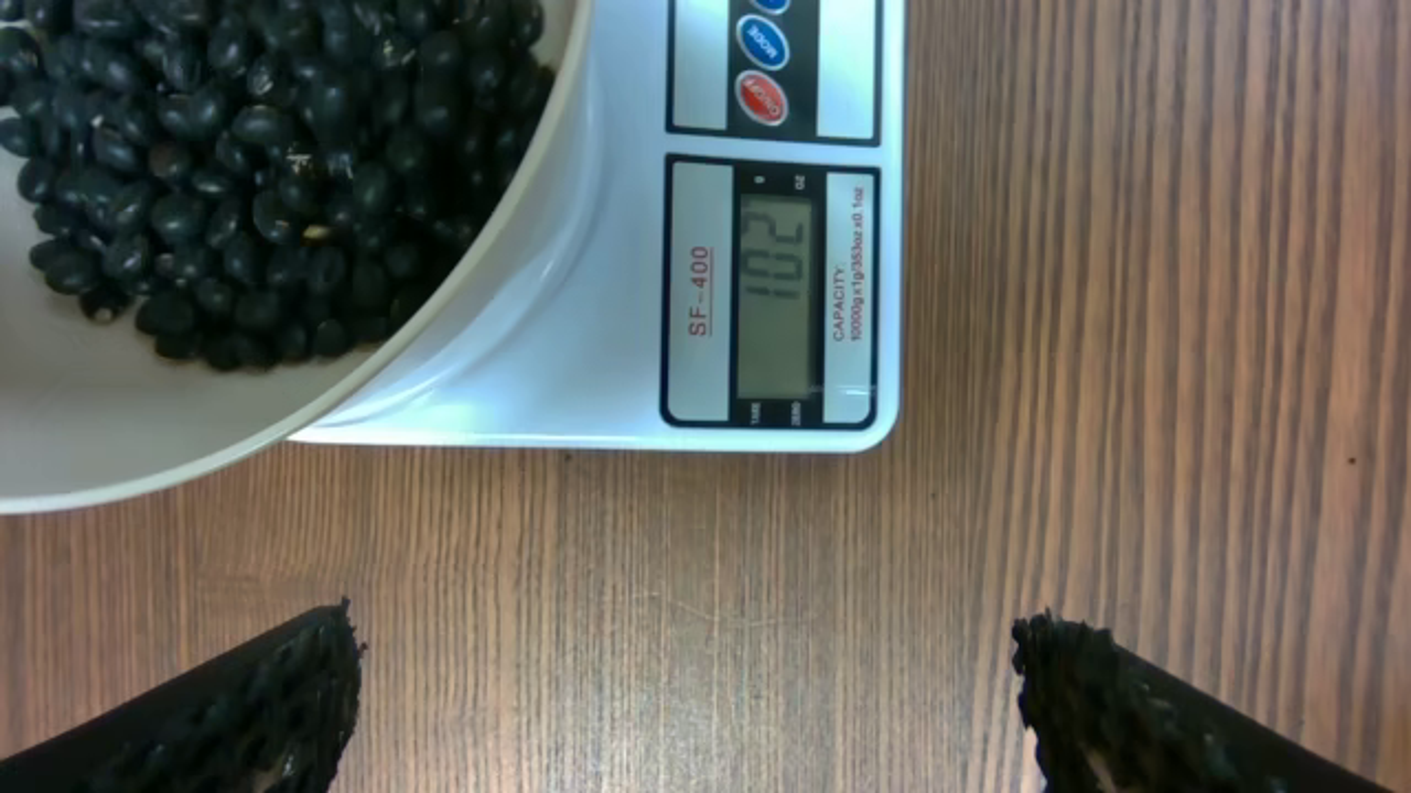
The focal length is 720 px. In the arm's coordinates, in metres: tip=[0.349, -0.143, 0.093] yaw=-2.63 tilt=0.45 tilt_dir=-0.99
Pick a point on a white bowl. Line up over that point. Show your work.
White bowl: at (124, 421)
Spot straight below the gripper: (717, 518)
Gap right in the picture ≈ -0.110 m
Gap up in the picture ≈ 0.029 m
Picture right, in the arm's axes = (cos(yaw), sin(yaw)) = (cos(-2.63), sin(-2.63)) = (-0.872, -0.490)
Picture up, in the arm's axes = (-sin(yaw), cos(yaw)) = (0.490, -0.872)
Move = gap right × picture right + gap up × picture up = -0.110 × (-0.872, -0.490) + 0.029 × (0.490, -0.872) = (0.110, 0.029) m
Target = tip + move = (0.349, -0.143) + (0.110, 0.029) = (0.459, -0.114) m
Distance to move = √(0.110² + 0.029²) = 0.114 m
Lined up before the move (within 0.02 m)? 0.114 ≥ 0.02, so no
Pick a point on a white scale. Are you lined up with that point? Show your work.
White scale: at (693, 322)
Spot straight below the gripper: (717, 518)
Gap right in the picture ≈ -0.006 m
Gap up in the picture ≈ 0.052 m
Picture right, in the arm's axes = (cos(yaw), sin(yaw)) = (cos(-2.63), sin(-2.63)) = (-0.872, -0.490)
Picture up, in the arm's axes = (-sin(yaw), cos(yaw)) = (0.490, -0.872)
Move = gap right × picture right + gap up × picture up = -0.006 × (-0.872, -0.490) + 0.052 × (0.490, -0.872) = (0.031, -0.042) m
Target = tip + move = (0.349, -0.143) + (0.031, -0.042) = (0.380, -0.185) m
Distance to move = √(0.031² + (-0.042)²) = 0.052 m
Lined up (within 0.02 m)? 0.052 ≥ 0.02, so no
